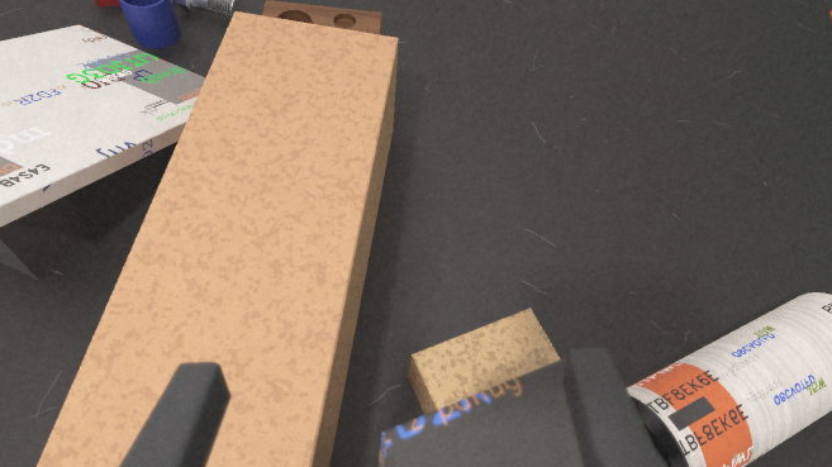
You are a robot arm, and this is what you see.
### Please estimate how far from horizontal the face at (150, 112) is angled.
24°.

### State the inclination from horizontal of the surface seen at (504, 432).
0°.

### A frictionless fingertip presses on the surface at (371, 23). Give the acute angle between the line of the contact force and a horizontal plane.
90°.

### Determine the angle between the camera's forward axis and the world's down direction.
34°.

